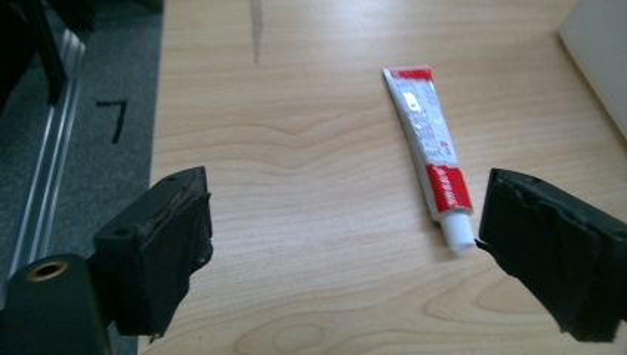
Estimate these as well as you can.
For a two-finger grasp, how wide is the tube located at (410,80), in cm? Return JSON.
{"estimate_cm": 2.3}
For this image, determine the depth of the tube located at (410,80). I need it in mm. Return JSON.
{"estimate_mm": 221}
